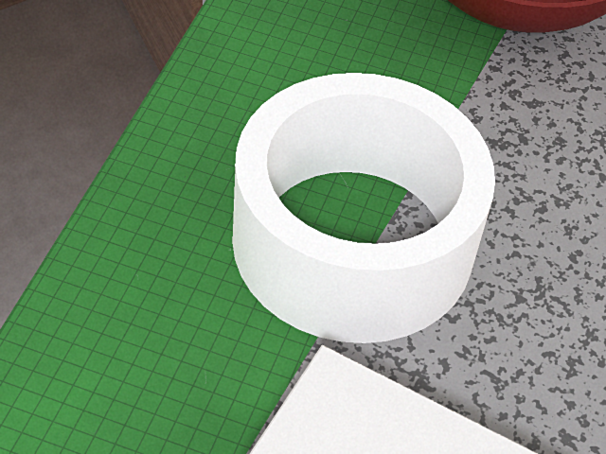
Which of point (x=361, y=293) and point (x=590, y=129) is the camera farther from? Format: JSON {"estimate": "point (x=590, y=129)"}
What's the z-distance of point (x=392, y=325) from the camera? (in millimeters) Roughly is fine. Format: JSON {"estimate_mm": 478}
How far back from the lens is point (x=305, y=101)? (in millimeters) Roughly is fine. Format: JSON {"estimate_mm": 497}
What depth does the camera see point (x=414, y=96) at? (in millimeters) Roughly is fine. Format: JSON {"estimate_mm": 503}
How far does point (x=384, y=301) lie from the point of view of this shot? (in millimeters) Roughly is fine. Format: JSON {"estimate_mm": 464}
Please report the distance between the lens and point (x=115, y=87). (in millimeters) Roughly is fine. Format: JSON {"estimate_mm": 1739}
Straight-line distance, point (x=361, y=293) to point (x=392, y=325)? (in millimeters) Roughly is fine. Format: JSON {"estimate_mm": 27}
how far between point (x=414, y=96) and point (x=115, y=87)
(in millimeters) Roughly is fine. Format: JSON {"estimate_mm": 1282}
